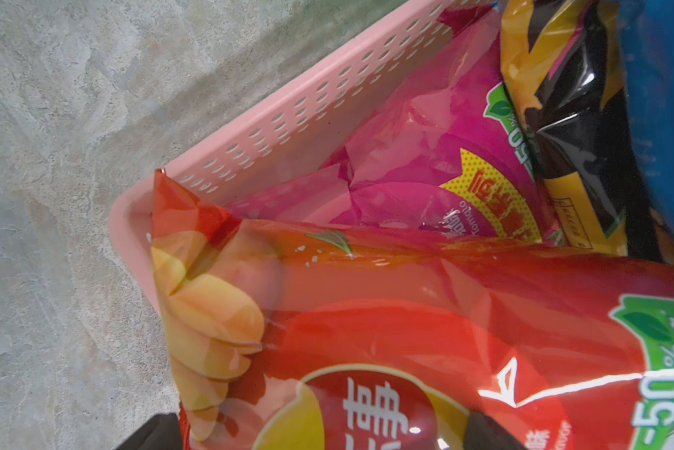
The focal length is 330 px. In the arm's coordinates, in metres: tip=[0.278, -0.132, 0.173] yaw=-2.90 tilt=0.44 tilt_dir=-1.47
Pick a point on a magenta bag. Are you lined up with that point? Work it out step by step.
Magenta bag: pixel (418, 167)
Where the gripper would land: (325, 424)
Gap right in the image ≈ 0.048 m
Gap up in the image ≈ 0.079 m
Image right, in the arm's axes = (cos(yaw), sin(yaw)) = (cos(-2.90), sin(-2.90)) = (-0.971, -0.239)
Image up, in the arm's axes = (-sin(yaw), cos(yaw)) = (0.239, -0.971)
Move = gap right * image right + gap up * image up = 0.048 * (-0.971, -0.239) + 0.079 * (0.239, -0.971) = (-0.028, -0.088) m
Target = tip + move = (0.278, -0.132) + (-0.028, -0.088) = (0.250, -0.220) m
Length of the move = sqrt((-0.028)^2 + (-0.088)^2) = 0.092 m
Lined up (within 0.02 m)? 0.092 >= 0.02, so no
